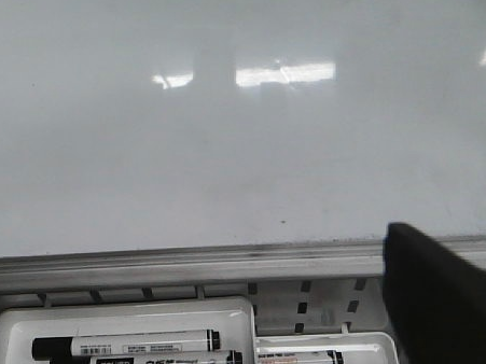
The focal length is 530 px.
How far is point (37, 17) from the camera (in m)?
0.27
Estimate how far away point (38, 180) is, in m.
0.28
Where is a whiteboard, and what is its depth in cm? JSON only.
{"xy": [94, 63], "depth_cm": 26.7}
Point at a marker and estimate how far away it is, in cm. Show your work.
Pixel: (46, 348)
Edge pixels: (32, 349), (218, 340)
Span in pixels = √((218 − 32)² + (349 − 340)²) = 186 px
Real span ≈ 14.4 cm
Depth = focal length × real span / span in pixels = 530 × 14.4 / 186 = 41.0 cm
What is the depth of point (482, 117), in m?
0.26
